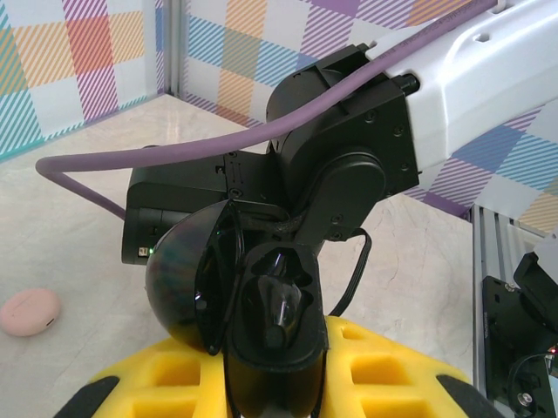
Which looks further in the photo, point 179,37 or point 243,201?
point 179,37

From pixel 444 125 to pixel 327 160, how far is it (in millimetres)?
58

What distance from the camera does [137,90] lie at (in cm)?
75.4

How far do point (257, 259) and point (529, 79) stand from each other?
16.1cm

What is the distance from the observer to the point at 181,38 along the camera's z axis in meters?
0.771

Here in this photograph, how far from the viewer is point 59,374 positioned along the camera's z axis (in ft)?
1.030

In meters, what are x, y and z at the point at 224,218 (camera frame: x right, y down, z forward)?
(-0.012, 0.002, 0.085)

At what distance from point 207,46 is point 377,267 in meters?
0.605

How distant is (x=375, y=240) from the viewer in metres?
0.546

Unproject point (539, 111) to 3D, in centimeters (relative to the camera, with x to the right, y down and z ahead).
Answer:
(44.5, -16.7, 56.9)

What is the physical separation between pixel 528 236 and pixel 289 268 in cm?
73.2

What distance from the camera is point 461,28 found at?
0.151m

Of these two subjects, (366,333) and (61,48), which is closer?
(366,333)

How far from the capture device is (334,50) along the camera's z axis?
0.657m

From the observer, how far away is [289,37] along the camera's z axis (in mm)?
683

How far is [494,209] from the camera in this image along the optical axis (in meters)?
0.682

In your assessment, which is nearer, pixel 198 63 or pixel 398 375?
pixel 398 375

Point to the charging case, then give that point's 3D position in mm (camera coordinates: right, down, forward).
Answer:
(275, 322), at (0, 21, 64)
